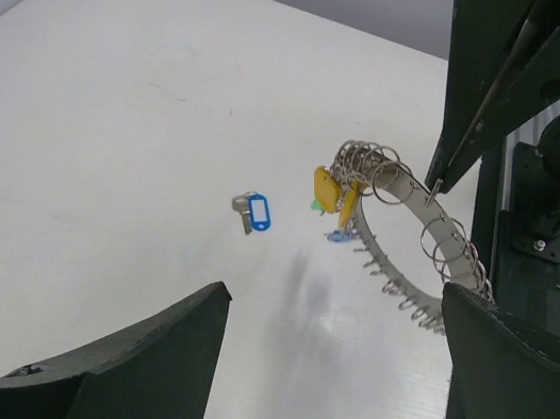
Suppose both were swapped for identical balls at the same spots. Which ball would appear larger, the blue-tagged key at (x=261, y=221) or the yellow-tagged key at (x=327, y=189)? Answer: the yellow-tagged key
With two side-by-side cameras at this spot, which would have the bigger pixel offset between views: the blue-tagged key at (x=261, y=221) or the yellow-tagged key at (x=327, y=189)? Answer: the yellow-tagged key
